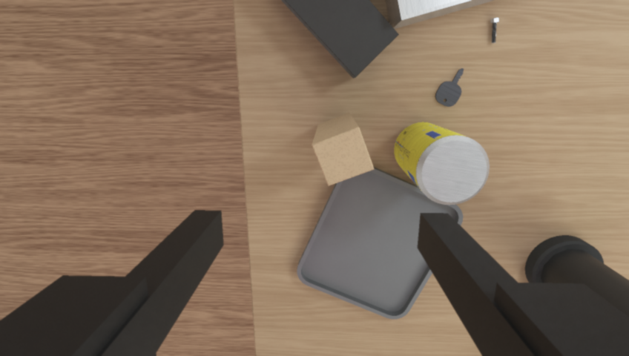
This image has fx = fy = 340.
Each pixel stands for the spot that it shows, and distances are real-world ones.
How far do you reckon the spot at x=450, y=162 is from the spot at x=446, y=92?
136 mm
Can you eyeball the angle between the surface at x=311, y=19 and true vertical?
90°
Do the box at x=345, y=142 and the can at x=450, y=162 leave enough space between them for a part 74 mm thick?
No
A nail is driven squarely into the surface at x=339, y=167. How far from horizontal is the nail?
90°
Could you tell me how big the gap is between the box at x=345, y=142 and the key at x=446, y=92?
102 mm
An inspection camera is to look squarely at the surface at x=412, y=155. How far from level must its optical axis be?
0°
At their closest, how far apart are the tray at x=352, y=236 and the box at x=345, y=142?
23 mm
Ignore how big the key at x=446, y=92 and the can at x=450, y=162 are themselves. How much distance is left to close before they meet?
25 mm
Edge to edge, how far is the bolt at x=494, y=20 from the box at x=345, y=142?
178 mm
